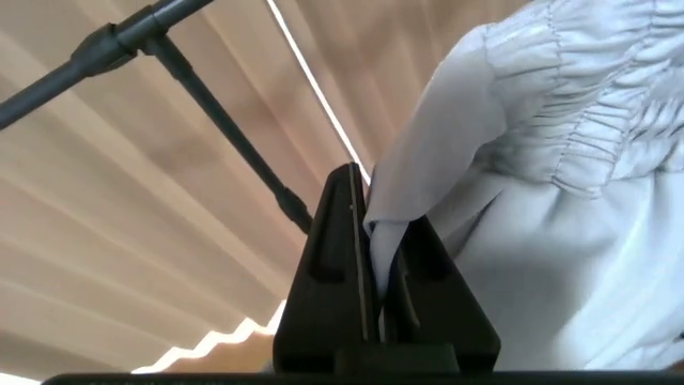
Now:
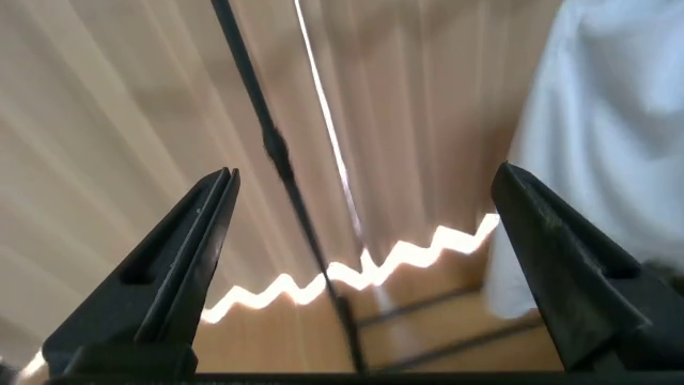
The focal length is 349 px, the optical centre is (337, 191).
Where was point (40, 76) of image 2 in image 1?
[64, 156]
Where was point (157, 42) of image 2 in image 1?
[160, 102]
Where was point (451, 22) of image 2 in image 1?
[459, 13]
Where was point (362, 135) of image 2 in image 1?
[383, 144]
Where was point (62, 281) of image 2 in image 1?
[130, 320]
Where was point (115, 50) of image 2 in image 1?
[124, 119]
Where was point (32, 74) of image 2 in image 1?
[57, 156]
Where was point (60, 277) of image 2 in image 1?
[127, 316]
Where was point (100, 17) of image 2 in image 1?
[103, 93]
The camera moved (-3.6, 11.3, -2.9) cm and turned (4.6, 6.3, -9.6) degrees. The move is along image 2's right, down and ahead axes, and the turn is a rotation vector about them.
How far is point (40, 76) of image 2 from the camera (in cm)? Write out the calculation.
Same point in image 1: (64, 156)
Lens distortion: small
Corrected for the turn = (64, 156) rotated by (-4.6, -6.3, 9.6) degrees = (8, 130)
Disparity in y = 130 - 76 = 54 px
Pixels from centre = 130 - 191 = -61 px
Depth = (focal length * move down - pixels from centre * move ahead) / disparity = (349 * 11.3 - (-61) * (-2.9)) / 54 = (3943.7 - 176.9) / 54 = 3766.8 / 54 = 69.8 cm
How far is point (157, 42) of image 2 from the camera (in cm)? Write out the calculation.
Same point in image 1: (160, 102)
Lens distortion: small
Corrected for the turn = (160, 102) rotated by (-4.6, -6.3, 9.6) degrees = (130, 94)
Disparity in y = 94 - 42 = 52 px
Pixels from centre = 94 - 191 = -97 px
Depth = (focal length * move down - pixels from centre * move ahead) / disparity = (349 * 11.3 - (-97) * (-2.9)) / 52 = (3943.7 - 281.3) / 52 = 3662.4 / 52 = 70.4 cm
